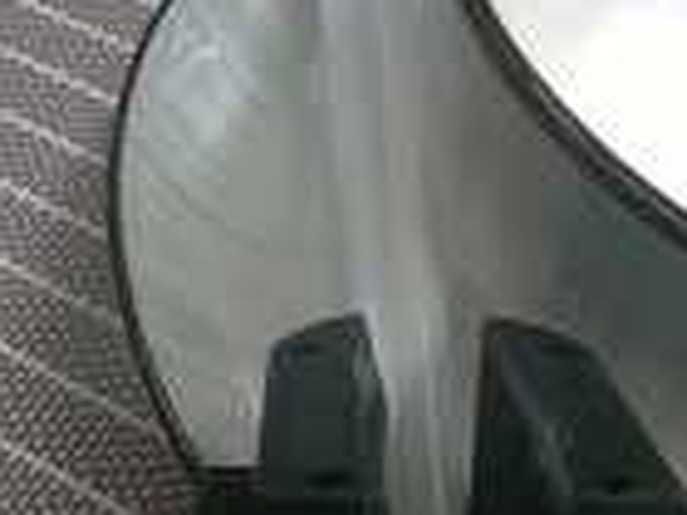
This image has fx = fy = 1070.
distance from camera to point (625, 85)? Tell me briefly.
Around 14.7 centimetres.
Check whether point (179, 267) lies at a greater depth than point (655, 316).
yes
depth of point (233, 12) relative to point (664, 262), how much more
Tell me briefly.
By about 8.0 centimetres.
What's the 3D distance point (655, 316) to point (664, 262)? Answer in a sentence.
They're about 0.7 centimetres apart.
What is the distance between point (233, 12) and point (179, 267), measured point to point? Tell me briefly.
Straight line: 4.8 centimetres.
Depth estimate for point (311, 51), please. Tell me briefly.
17.5 centimetres from the camera.
